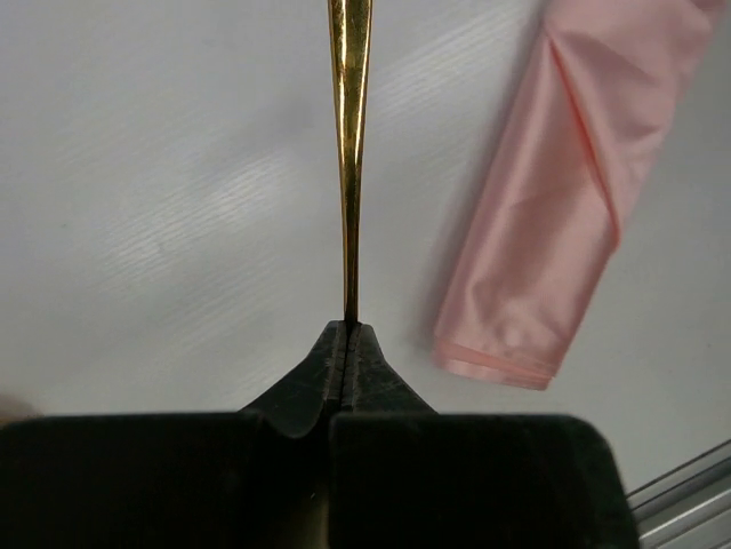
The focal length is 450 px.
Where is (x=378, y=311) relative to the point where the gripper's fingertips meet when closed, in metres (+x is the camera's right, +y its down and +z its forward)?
(0.012, 0.002, 0.113)

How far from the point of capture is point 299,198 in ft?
0.79

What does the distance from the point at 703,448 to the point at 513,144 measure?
26.3 centimetres

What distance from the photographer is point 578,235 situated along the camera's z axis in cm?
24.2

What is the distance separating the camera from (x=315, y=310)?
0.846ft

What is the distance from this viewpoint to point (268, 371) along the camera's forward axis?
0.26 m

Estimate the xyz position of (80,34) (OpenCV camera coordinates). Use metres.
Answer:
(-0.138, -0.117, 0.211)

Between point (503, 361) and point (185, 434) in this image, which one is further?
point (503, 361)

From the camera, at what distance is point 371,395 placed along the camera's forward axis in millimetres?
85

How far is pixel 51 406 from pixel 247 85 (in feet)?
0.69

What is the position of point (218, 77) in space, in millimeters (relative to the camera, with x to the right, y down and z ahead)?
(-75, -102, 222)

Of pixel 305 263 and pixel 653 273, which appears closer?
pixel 305 263

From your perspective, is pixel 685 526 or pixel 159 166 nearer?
pixel 159 166

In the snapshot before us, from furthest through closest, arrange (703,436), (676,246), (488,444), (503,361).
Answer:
(703,436) > (676,246) > (503,361) > (488,444)

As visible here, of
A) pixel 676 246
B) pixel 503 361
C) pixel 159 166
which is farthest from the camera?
pixel 676 246

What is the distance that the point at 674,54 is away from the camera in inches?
8.83

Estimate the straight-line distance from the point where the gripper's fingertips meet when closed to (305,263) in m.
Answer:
0.11

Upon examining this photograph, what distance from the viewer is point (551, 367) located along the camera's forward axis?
0.25 metres

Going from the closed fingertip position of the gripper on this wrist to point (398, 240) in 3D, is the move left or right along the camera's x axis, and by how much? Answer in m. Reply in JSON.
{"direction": "right", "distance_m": 0.022}

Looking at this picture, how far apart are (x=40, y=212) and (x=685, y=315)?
38.3cm

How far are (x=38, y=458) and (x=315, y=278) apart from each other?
22.2 centimetres

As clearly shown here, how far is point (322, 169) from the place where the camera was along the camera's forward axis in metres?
0.24

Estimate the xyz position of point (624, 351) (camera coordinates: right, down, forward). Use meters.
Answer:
(0.166, 0.046, 0.287)

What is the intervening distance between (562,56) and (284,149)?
0.15 metres

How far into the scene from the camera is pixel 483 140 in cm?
24.4

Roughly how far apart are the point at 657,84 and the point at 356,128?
0.611ft

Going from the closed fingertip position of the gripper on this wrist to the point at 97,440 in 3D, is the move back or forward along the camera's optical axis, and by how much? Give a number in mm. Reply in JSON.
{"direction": "back", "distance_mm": 117}
